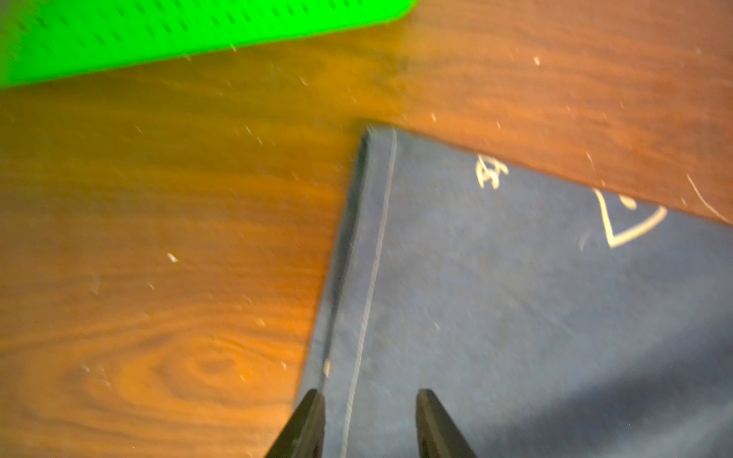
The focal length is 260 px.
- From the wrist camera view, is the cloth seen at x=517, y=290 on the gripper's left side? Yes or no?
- no
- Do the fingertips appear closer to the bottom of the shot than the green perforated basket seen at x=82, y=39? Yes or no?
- yes
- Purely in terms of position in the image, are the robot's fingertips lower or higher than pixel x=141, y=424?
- higher
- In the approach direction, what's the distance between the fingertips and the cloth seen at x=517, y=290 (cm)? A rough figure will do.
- about 8 cm
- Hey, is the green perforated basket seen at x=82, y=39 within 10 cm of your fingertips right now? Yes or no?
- no
